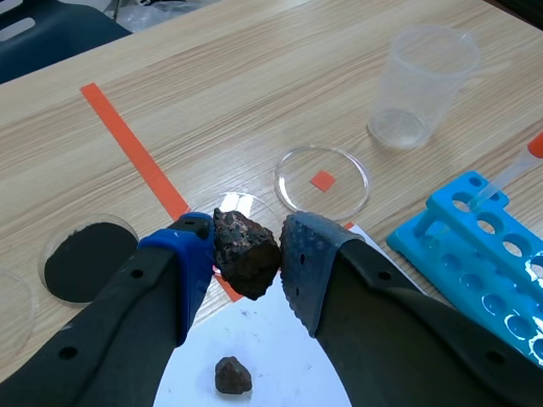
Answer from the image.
Before I do anything, I need to know how wide the dark brown mineral at pixel (232, 375) is. Tell me briefly.
Answer: 24 mm wide.
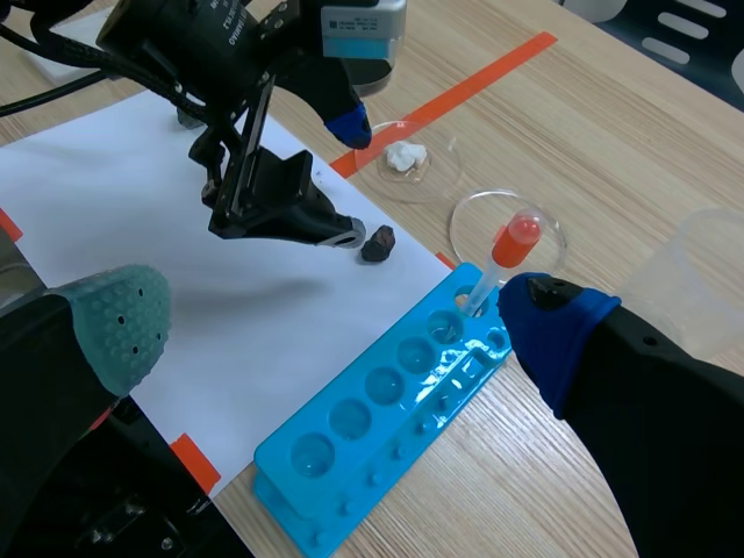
Before I do anything, I need to know how wide the petri dish at pixel (424, 185) is. Tell me briefly.
Answer: 91 mm wide.
